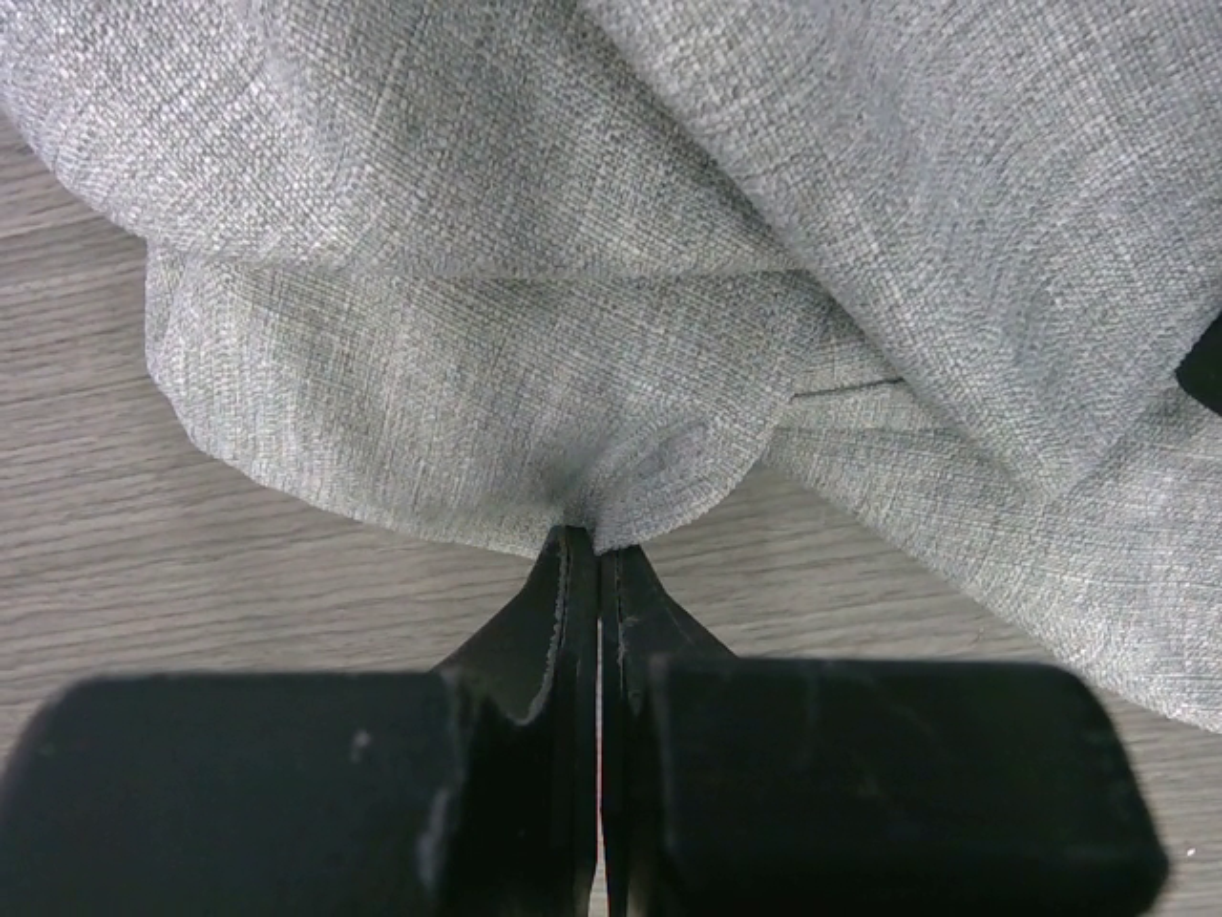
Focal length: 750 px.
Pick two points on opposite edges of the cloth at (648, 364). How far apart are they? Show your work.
Physical span ≈ 17.4 cm
Edges: (149, 364), (1179, 364)
Span in the image = 1179 - 149 = 1030 px
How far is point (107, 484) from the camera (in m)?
0.162
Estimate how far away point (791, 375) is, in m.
0.120
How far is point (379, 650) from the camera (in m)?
0.167
